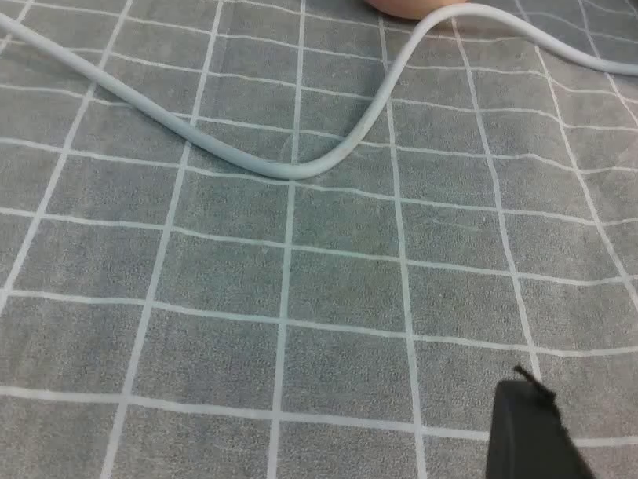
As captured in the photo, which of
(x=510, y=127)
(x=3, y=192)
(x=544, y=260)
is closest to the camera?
(x=3, y=192)

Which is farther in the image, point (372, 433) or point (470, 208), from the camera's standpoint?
point (470, 208)

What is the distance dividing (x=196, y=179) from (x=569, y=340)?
0.159 meters

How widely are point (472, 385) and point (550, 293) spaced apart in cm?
6.3

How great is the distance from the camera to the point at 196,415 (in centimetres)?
21.2

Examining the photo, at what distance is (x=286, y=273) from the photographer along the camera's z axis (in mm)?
261

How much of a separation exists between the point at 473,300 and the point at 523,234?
0.165ft

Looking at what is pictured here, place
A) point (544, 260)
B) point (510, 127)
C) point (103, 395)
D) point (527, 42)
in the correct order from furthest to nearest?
point (527, 42) → point (510, 127) → point (544, 260) → point (103, 395)

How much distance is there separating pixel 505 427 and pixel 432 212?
20.8 centimetres

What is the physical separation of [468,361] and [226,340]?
0.087m

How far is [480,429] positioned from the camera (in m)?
0.232

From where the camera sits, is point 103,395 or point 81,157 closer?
point 103,395

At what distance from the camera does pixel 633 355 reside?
0.272m

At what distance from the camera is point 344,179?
307 millimetres

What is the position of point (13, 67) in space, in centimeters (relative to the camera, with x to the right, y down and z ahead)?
(-13.1, -7.4, 31.1)

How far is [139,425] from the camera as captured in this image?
0.674 ft

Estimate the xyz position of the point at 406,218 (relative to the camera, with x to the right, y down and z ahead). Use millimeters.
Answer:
(37, -9, 298)

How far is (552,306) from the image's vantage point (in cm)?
27.9

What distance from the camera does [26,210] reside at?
255 millimetres

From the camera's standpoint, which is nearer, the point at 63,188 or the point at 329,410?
the point at 329,410

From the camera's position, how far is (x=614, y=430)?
24.6 cm

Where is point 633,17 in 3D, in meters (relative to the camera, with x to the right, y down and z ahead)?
(0.215, -0.151, 0.485)

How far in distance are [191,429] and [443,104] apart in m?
0.223
